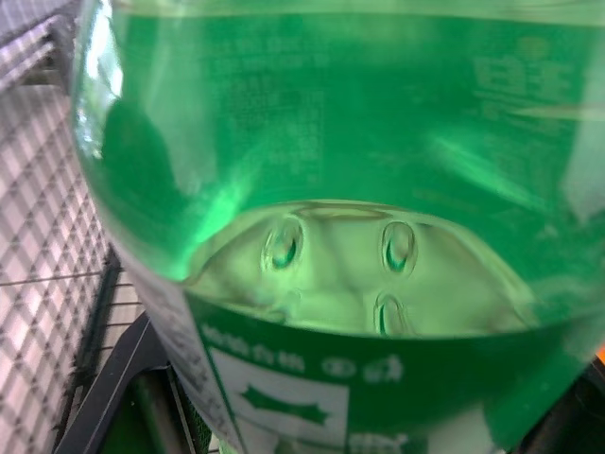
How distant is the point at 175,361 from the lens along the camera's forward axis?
0.216 ft

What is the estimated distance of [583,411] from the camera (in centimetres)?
6.6

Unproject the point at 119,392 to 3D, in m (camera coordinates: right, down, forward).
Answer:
(-0.030, 0.027, 0.061)

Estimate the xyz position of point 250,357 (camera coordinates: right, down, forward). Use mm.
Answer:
(-7, 19, 54)

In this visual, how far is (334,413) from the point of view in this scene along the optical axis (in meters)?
0.069

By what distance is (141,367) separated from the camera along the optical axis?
6.5 centimetres

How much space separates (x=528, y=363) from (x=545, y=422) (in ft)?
0.112

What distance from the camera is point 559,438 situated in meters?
0.071

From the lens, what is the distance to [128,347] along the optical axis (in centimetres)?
6.3

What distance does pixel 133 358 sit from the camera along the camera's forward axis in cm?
6.4

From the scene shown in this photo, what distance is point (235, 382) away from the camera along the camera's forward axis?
6.4 cm

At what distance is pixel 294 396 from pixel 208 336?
1.7cm

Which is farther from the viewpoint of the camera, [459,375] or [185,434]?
[185,434]

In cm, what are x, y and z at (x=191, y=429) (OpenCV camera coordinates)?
(-2.0, 3.6, 6.5)

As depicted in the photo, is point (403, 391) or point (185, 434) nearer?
point (403, 391)

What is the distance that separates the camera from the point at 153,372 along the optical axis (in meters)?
0.066
